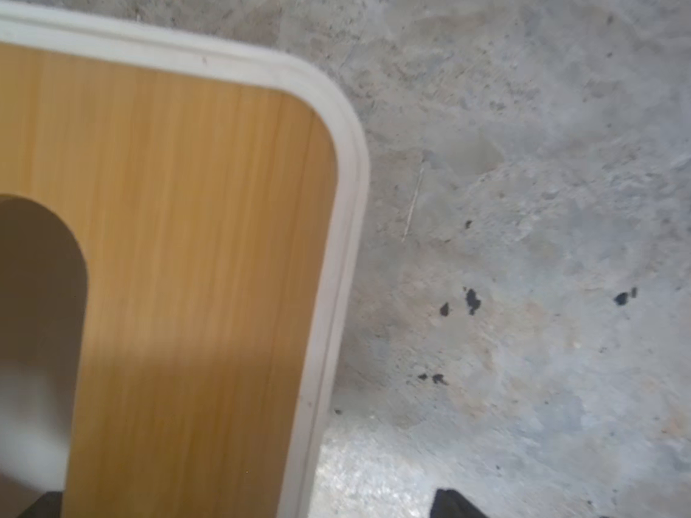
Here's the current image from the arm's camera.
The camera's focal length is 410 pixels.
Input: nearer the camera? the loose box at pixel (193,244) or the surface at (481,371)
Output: loose box at pixel (193,244)
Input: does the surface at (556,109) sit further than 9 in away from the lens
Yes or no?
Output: No.
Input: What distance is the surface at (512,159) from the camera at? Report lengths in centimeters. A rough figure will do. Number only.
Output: 14
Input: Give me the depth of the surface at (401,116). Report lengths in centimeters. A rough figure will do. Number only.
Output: 13
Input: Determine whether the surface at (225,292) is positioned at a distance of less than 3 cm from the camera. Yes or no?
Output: No.
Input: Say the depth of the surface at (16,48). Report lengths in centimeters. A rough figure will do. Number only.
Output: 6
